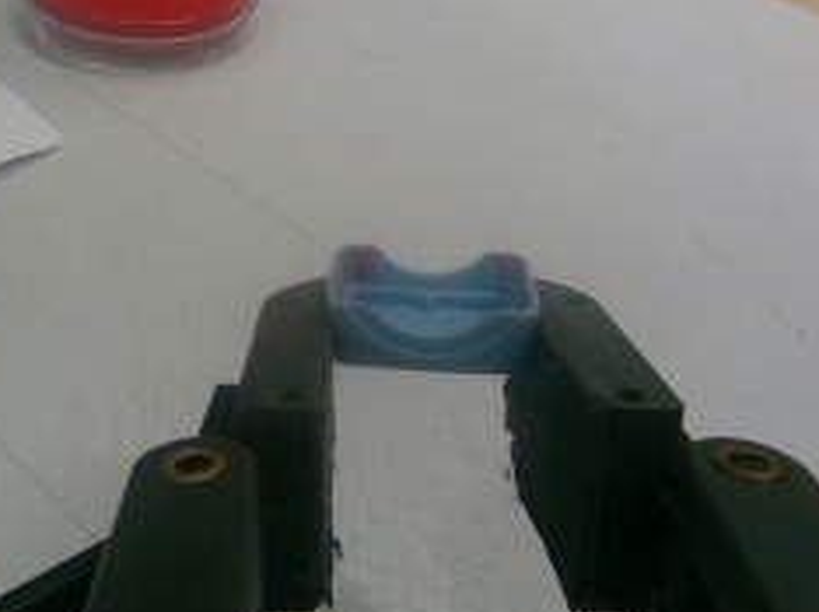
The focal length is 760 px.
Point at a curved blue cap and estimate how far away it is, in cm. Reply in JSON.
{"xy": [421, 323], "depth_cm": 8.1}
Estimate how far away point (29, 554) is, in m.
0.14
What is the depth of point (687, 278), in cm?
21.5
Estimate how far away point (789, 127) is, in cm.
28.0
